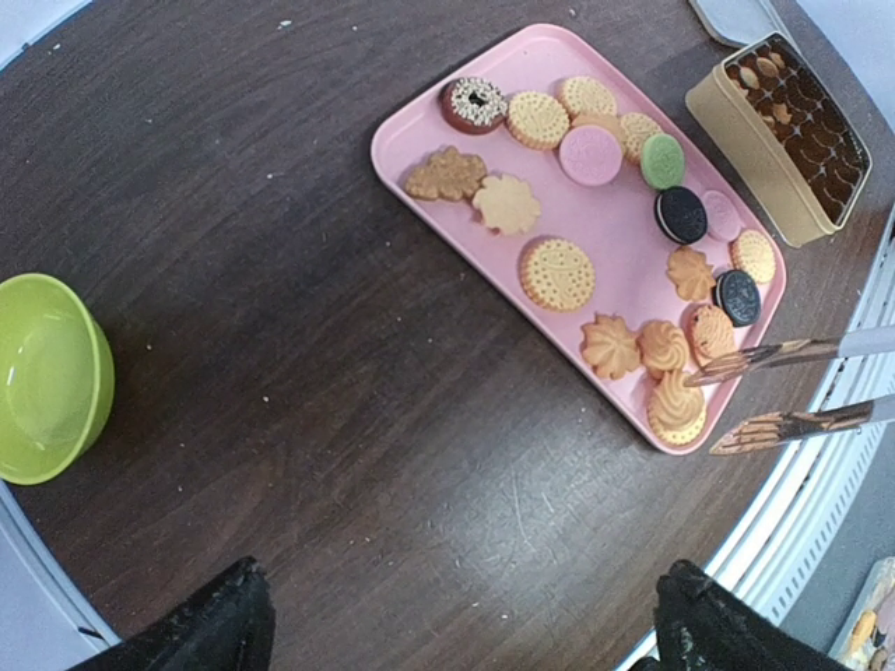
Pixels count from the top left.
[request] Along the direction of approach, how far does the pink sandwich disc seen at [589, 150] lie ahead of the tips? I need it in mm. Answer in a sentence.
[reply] Projected onto the approach axis, the distance from the fingertips to the pink sandwich disc seen at [589, 150] comes to 272 millimetres.
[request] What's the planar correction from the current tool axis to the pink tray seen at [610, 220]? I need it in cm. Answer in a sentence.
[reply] To center the pink tray seen at [610, 220] on the tool axis, the gripper moves 10.3 centimetres right and 4.1 centimetres up.
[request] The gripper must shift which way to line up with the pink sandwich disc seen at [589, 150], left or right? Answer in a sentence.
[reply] With the gripper as reference, the pink sandwich disc seen at [589, 150] sits to the right.
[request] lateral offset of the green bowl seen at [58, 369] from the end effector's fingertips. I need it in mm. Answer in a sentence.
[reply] To be in line with the green bowl seen at [58, 369], the fingertips should slide 247 millimetres left.
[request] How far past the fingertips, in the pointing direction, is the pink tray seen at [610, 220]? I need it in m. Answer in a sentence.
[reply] For the fingertips to be even with the pink tray seen at [610, 220], the arm must advance 0.264 metres.
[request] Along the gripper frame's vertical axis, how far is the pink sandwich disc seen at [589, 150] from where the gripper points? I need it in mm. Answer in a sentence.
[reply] In gripper coordinates, the vertical correction needed to align with the pink sandwich disc seen at [589, 150] is 90 millimetres up.
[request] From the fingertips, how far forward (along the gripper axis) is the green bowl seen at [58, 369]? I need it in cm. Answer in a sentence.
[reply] In the gripper's forward direction, the gap from the tips to the green bowl seen at [58, 369] measures 12.6 centimetres.
